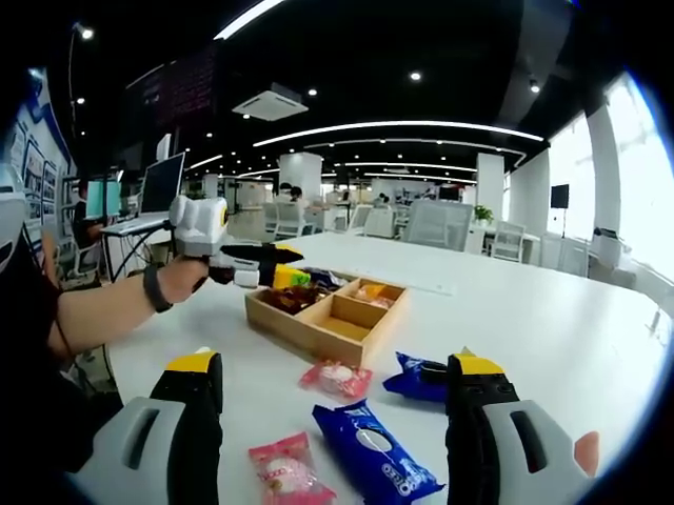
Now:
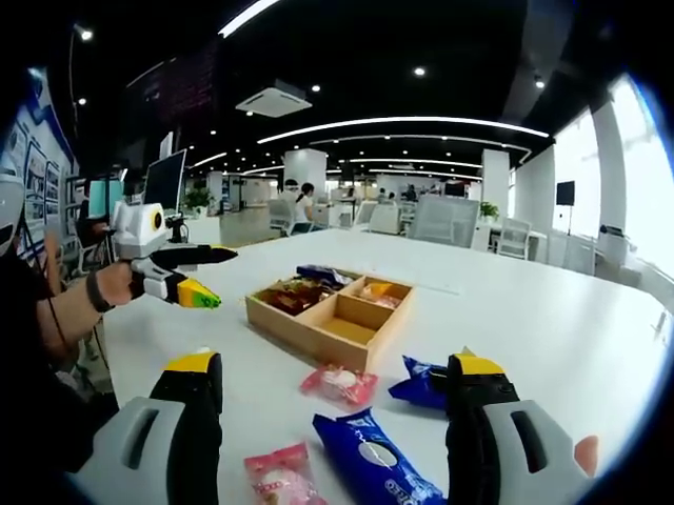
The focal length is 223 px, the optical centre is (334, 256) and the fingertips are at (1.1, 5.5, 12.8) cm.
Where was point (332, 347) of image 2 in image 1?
[328, 344]
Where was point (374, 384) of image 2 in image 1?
[369, 378]
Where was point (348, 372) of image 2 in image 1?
[345, 367]
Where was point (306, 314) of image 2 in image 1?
[304, 313]
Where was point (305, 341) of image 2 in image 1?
[303, 338]
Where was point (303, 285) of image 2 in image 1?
[301, 286]
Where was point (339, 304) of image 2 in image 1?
[335, 304]
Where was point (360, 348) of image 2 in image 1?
[356, 345]
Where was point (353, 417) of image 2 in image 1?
[350, 407]
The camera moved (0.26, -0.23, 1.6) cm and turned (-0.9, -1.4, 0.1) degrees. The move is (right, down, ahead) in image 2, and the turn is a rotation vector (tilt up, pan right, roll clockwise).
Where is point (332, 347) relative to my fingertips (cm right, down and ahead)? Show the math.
Match in image 1: (328, 344)
Lens distortion: small
Without the rotation = (328, 344) rotated by (0.9, 1.4, -0.1) degrees = (334, 340)
Shift in y = 340 - 347 = -7 px, too small to triangulate
Depth ≈ 23.4 cm
Right of the camera ≈ -0.3 cm
Down from the camera ≈ 10.2 cm
From the fingertips = (right, down, depth) - fingertips = (-0.3, 10.2, 23.4) - (1.1, 5.5, 12.8) = (-1.4, 4.7, 10.6) cm
Is that point where the fingertips would close? no
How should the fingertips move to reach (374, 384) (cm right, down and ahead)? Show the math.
Match in image 1: (369, 378)
Lens distortion: too large to triangulate
Depth ≈ 20.6 cm
Right of the camera ≈ 4.2 cm
Down from the camera ≈ 13.7 cm
From the fingertips = (right, down, depth) - fingertips = (4.2, 13.7, 20.6) - (1.1, 5.5, 12.8) = (3.1, 8.2, 7.8) cm
Is that point where the fingertips would close? no
